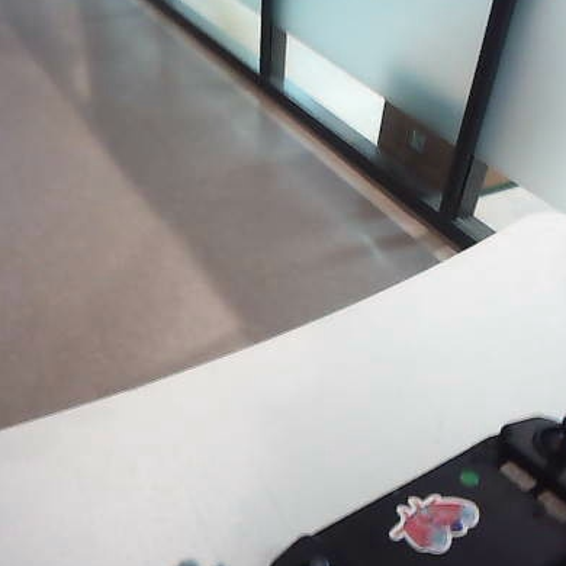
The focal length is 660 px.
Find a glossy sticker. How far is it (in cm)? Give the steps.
Pixel: (436, 520)
Opposite edges: (399, 518), (468, 529)
Apparent size = sqrt((468 - 399)^2 + (529 - 518)^2) = 70 px
True size ≈ 3.6 cm
Distance from the camera = focal length * true size / apparent size = 660 * 3.6 / 70 = 33.9 cm
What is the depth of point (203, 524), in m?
0.38
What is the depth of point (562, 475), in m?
0.37
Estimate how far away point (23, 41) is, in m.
2.90
